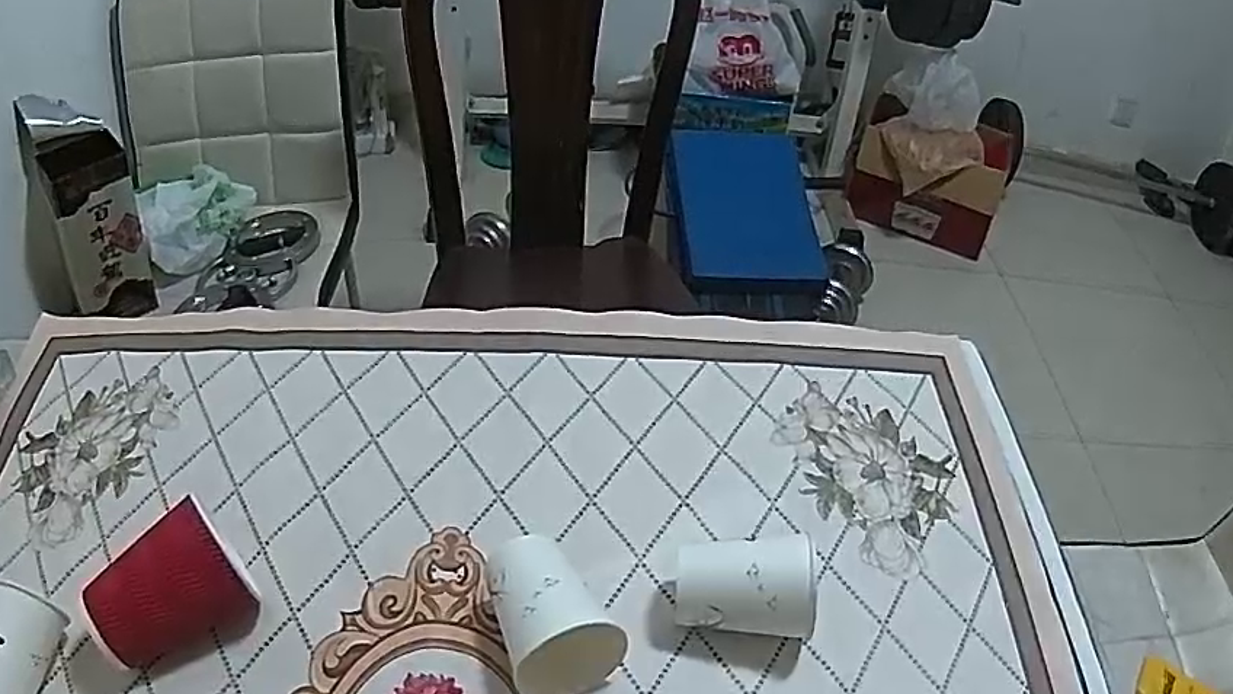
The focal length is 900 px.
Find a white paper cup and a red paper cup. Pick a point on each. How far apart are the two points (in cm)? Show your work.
White paper cup: at (559, 635), depth ≈ 52.3 cm
Red paper cup: at (179, 588), depth ≈ 52.2 cm
Gap across the image ≈ 24.8 cm
Depth gap = 52.3 − 52.2 = 0.1 cm
Distance = √(gap across the image² + depth gap²) = √(24.8² + 0.1²) = 24.8 cm
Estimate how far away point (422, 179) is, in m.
2.27
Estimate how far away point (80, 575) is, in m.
0.59
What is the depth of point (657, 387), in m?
0.76
